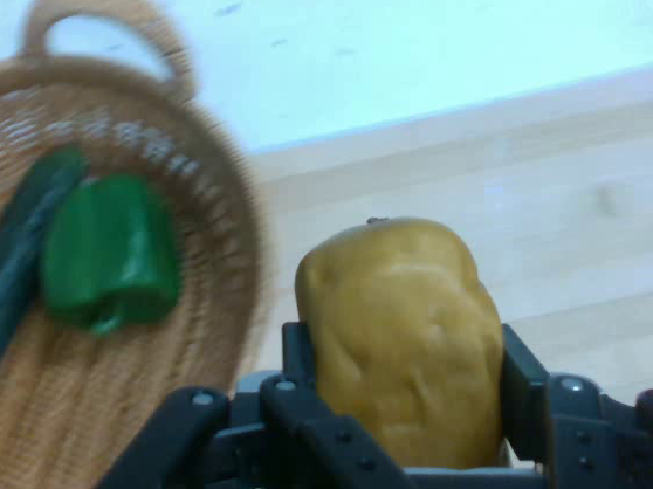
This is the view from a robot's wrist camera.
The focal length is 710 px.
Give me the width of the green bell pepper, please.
7.4cm
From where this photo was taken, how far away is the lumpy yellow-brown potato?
15.5cm
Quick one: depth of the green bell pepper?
37.2cm
